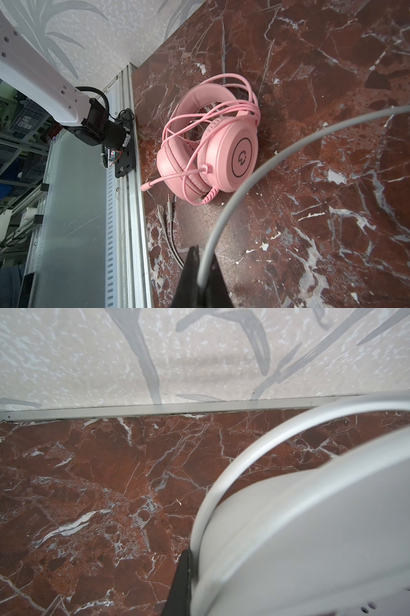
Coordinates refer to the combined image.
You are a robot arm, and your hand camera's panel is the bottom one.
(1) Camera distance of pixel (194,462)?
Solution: 30.7 cm
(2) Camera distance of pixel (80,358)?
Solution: 26.0 cm
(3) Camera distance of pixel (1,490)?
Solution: 28.1 cm
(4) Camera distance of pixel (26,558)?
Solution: 25.0 cm
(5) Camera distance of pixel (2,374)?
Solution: 27.2 cm
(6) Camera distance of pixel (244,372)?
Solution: 31.4 cm
